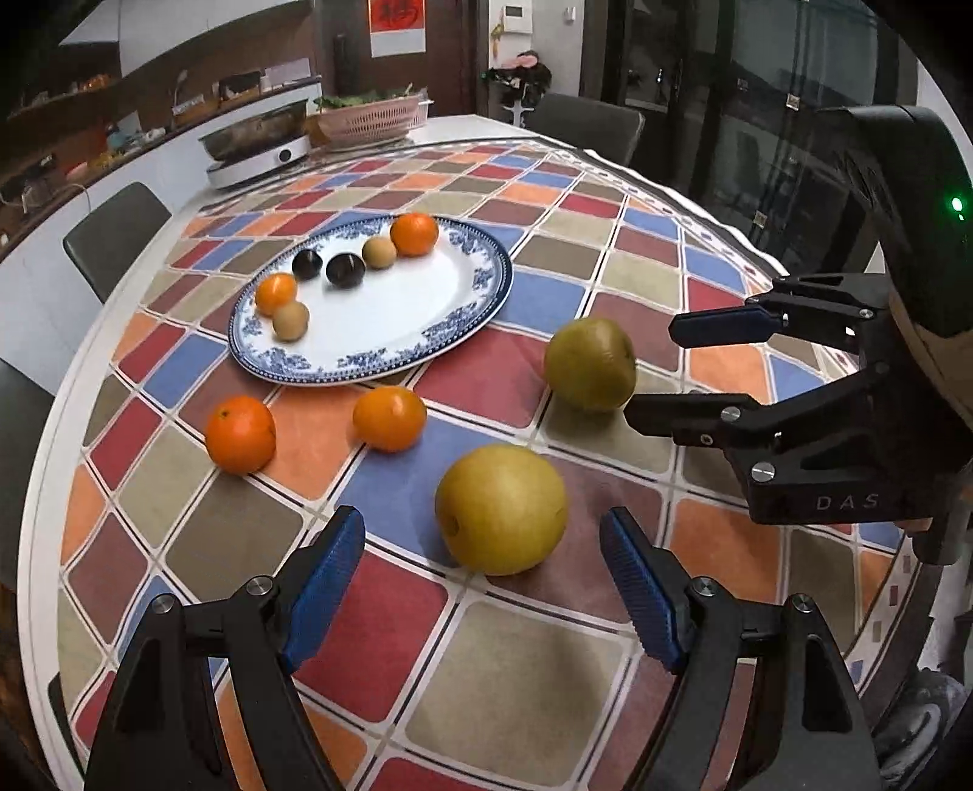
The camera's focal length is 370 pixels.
Estimate the camera's range to the large yellow pear at <502, 501>. (Unit: centimetres) A rough figure will do.
Answer:
12 cm
Estimate the camera's range to the blue-and-white plate. (Unit: centimetres) A rough figure will do.
Answer:
24 cm
How much distance lies between the blue-and-white plate at <407, 314> and the large yellow pear at <502, 501>, point to point? (Unit: centimetres) A rough figure will do.
Answer:
16 cm
What does the large yellow pear at <502, 501> measure across? (Unit: centimetres) A rough figure will do.
Answer:
5 cm
